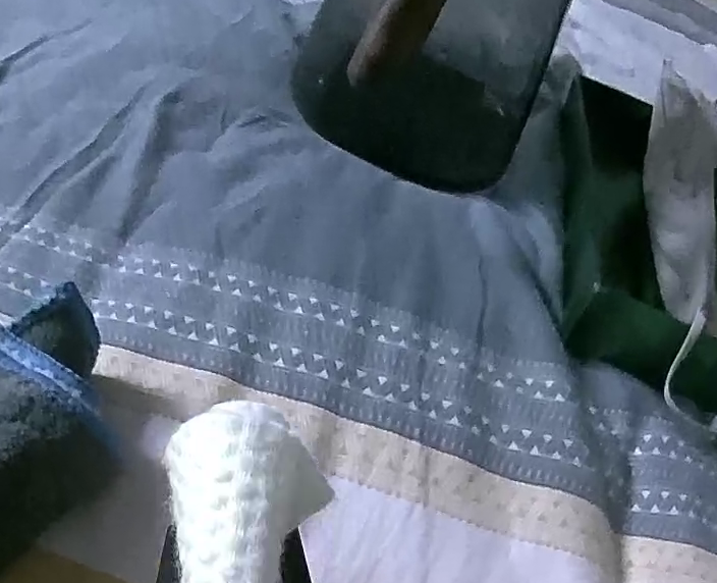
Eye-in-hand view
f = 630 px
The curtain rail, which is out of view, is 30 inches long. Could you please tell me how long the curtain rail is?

The curtain rail is 30 inches long.

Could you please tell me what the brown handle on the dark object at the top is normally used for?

It is normally used for holding the object by hand.

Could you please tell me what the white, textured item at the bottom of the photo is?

A piece of white knitted material

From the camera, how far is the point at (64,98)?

338 millimeters

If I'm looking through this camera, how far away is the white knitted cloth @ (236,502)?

96 millimeters

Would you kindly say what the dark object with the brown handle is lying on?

It is lying on the grey-blue fabric with rows of small white triangles.

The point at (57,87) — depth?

346 millimeters

